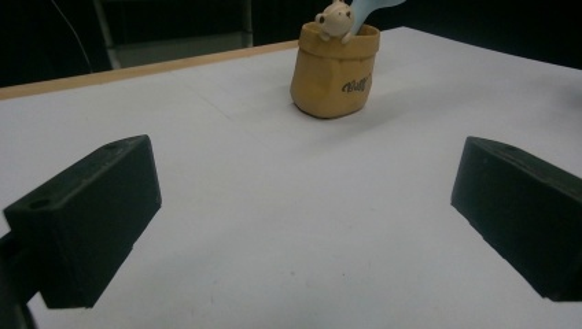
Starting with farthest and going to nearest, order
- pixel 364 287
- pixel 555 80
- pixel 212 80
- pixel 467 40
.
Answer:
pixel 467 40 > pixel 555 80 > pixel 212 80 > pixel 364 287

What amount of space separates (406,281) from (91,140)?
258 mm

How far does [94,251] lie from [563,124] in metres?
0.422

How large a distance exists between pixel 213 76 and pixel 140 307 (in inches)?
11.87

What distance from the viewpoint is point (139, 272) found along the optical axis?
0.153m

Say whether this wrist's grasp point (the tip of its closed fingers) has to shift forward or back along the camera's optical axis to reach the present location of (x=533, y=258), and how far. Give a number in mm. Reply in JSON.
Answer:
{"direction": "back", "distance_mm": 41}

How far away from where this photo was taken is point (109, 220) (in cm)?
6.6

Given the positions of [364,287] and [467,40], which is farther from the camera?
[467,40]

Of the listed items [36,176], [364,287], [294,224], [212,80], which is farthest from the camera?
[212,80]

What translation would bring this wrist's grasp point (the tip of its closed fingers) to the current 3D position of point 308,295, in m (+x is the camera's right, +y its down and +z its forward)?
(0.004, 0.069, 0.040)

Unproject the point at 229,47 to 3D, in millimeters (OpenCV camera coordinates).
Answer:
(-382, -730, 1839)

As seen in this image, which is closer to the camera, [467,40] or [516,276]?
[516,276]

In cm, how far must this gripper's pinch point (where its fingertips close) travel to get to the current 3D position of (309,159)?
13.4

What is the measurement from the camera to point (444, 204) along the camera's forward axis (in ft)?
0.673

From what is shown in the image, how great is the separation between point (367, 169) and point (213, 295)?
14.6 cm

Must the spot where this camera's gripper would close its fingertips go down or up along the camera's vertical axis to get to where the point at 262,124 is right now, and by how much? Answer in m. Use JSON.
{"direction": "up", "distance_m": 0.034}

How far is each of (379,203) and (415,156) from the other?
0.073 m

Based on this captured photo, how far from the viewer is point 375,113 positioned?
1.029 feet

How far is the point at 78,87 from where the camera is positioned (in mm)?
364

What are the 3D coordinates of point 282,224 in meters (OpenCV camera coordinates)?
(-0.006, 0.036, 0.184)

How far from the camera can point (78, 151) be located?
0.233m

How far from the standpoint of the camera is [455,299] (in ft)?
0.491

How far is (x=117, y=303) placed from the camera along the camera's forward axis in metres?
0.139

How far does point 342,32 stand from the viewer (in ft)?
0.803

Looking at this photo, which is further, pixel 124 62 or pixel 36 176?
pixel 124 62

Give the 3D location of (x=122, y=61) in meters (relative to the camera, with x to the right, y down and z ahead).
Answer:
(-0.849, -0.525, 1.490)

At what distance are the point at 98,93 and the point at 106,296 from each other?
0.256 metres
